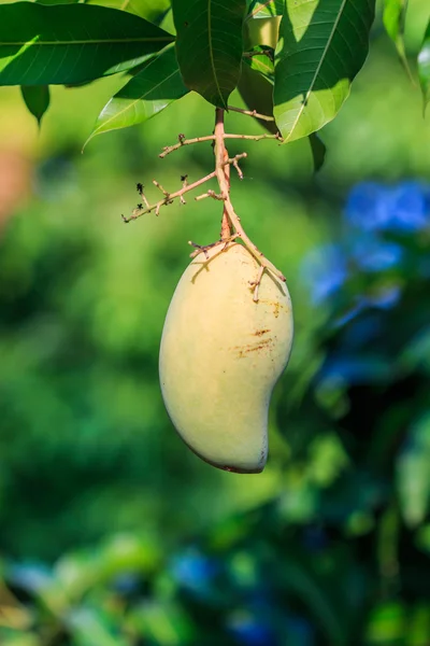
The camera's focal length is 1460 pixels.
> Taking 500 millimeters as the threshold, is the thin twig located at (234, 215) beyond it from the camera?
yes
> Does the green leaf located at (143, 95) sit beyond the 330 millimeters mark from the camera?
yes
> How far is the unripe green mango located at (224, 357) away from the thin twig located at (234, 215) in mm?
76
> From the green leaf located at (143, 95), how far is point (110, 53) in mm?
33
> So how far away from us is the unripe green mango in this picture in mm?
771
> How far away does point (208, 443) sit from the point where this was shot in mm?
785
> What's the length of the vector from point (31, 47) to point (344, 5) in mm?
172
